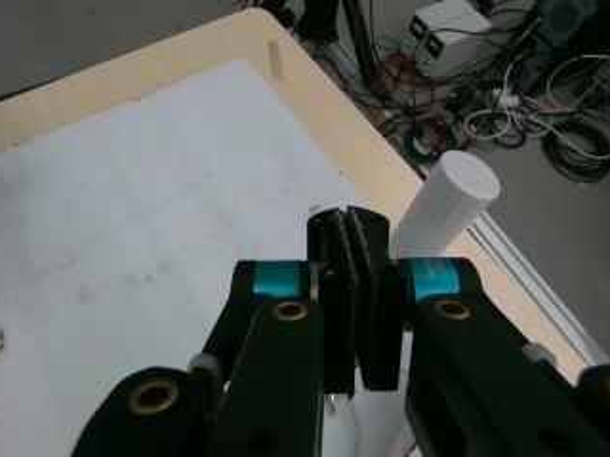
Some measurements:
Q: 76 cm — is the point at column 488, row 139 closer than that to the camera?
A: No.
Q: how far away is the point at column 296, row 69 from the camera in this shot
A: 51 cm.
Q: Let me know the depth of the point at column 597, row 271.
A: 116 cm.
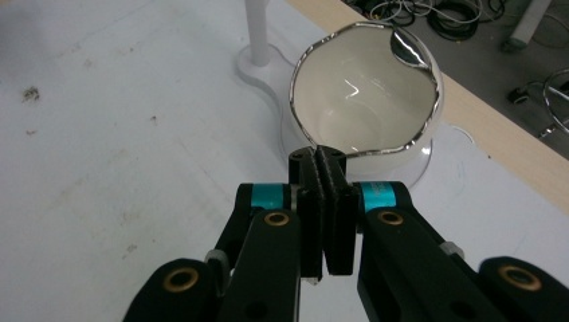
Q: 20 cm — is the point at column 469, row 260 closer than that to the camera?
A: No.
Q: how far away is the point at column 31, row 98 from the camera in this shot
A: 35 cm.
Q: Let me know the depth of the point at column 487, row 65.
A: 123 cm.
